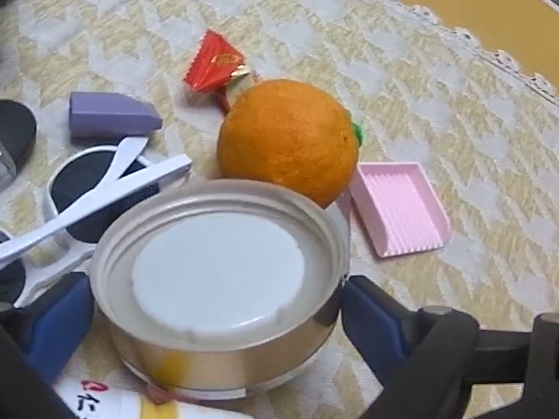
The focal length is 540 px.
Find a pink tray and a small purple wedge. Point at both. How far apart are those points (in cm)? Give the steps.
Pink tray: pixel (399, 206), depth ≈ 23.5 cm
Small purple wedge: pixel (112, 114), depth ≈ 20.8 cm
Offset across the image ≈ 12.9 cm
Depth offset = 23.5 − 20.8 = 2.7 cm
Distance = √(offset across the image² + depth offset²) = √(12.9² + 2.7²) = 13.2 cm
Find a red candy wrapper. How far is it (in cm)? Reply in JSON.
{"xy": [217, 69], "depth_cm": 23.6}
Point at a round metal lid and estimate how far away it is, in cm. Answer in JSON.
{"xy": [222, 287], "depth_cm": 13.3}
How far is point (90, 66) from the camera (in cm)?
24.7
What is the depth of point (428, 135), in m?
0.278
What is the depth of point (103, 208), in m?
0.180
